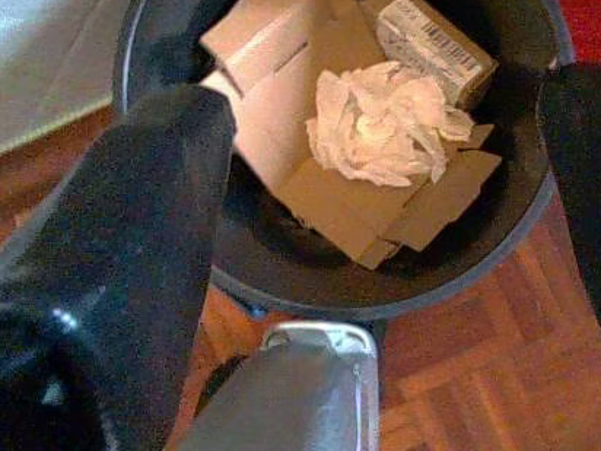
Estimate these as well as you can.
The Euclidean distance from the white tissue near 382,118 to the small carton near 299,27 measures 10.6cm.
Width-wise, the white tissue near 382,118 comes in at 12.1cm.
